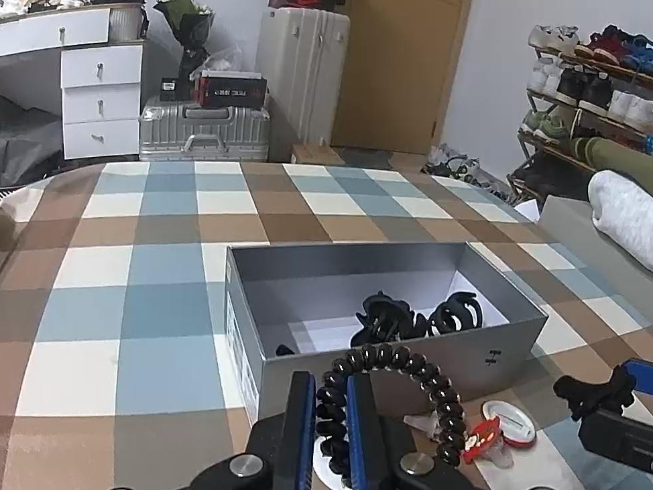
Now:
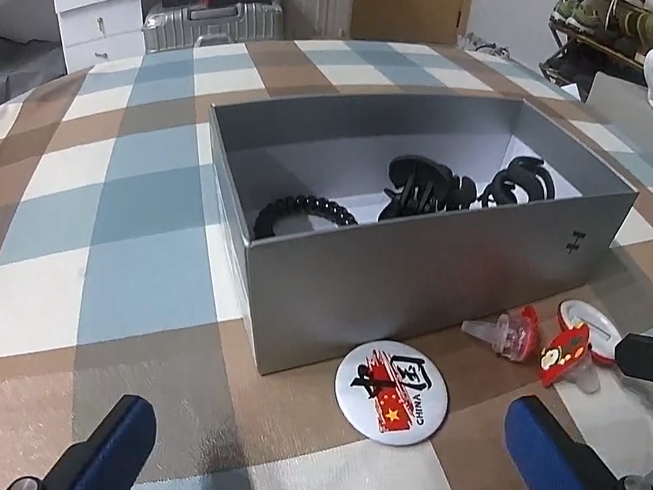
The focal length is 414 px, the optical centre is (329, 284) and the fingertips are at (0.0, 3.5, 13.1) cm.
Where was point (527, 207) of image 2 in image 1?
[456, 335]
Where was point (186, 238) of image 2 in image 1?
[198, 342]
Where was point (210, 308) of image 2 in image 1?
[219, 397]
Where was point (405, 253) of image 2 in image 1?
[370, 368]
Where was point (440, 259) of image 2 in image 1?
[392, 374]
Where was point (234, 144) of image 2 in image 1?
[246, 278]
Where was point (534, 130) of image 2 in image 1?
[473, 267]
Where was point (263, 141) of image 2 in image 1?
[266, 277]
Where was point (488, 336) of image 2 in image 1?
[423, 426]
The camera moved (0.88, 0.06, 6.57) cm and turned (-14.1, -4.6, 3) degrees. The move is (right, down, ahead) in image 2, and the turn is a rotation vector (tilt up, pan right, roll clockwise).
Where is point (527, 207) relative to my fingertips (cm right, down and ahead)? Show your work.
Match in image 1: (456, 335)
Lens distortion: too large to triangulate
Depth by eye: about 12.9 cm
Right of the camera: about 6.8 cm
Down from the camera: about -2.6 cm
Offset = (right, down, depth) - fingertips = (6.8, -2.6, 12.9) - (0.0, 3.5, 13.1) = (6.8, -6.1, -0.2) cm
Would closing now pinch that exact spot? no
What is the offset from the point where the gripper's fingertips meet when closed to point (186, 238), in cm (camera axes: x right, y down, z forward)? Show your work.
Match in image 1: (198, 342)
Lens distortion: small
Without the rotation = (198, 342) rotated by (14.1, 4.6, -3) degrees = (235, 245)
Disparity in x = 235 - 186 = 49 px
Pixels from centre = 235 - 329 = -94 px
Depth = (focal length * move right - pixels from centre * move ahead) / disparity = (414 * 0.88 - (-94) * 6.57) / 49 = (364.32 - (-617.58)) / 49 = 981.9 / 49 = 20.0 cm
Right of the camera: about -7.3 cm
Down from the camera: about -2.3 cm
Offset = (right, down, depth) - fingertips = (-7.3, -2.3, 20.0) - (0.0, 3.5, 13.1) = (-7.3, -5.8, 6.9) cm
Would closing now pinch that exact spot? no
